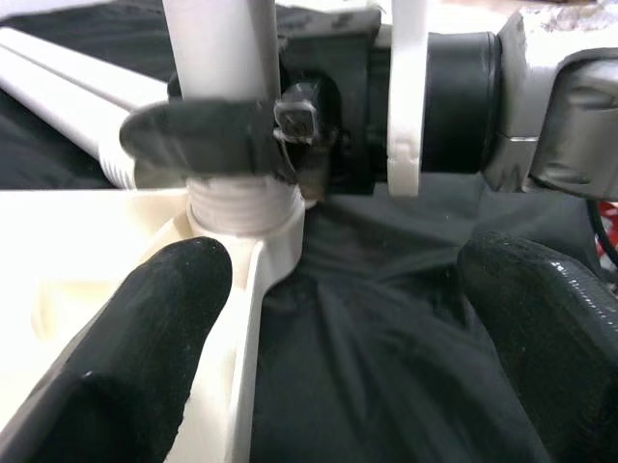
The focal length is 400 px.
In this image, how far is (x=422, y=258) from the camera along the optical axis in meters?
0.211

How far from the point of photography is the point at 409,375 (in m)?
0.155

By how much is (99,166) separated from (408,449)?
0.233 metres

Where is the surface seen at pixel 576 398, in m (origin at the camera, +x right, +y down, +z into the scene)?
(0.041, 0.026, 0.060)

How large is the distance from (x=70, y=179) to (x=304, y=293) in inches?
6.29

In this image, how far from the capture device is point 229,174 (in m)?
0.121

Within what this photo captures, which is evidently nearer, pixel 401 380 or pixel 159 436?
pixel 159 436

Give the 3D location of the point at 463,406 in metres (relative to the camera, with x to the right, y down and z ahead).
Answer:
(0.057, 0.067, 0.146)

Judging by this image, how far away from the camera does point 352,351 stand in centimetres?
16.3

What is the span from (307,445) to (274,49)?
0.134 metres

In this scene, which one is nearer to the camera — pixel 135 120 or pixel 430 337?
pixel 135 120

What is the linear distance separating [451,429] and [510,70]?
0.120 meters

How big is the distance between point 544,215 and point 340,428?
0.182 m

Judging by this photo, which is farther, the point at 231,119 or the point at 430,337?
the point at 430,337

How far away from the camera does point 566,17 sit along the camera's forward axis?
98 millimetres

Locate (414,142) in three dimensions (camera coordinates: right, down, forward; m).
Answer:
(0.027, -0.023, 0.104)

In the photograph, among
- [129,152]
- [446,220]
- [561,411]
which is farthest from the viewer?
[446,220]

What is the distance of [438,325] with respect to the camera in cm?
17.5

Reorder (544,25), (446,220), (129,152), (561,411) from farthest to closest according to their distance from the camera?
(446,220) → (129,152) → (544,25) → (561,411)

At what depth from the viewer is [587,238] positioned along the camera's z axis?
22.4cm

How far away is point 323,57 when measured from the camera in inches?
4.27

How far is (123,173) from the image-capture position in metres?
0.190

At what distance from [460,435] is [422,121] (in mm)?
111
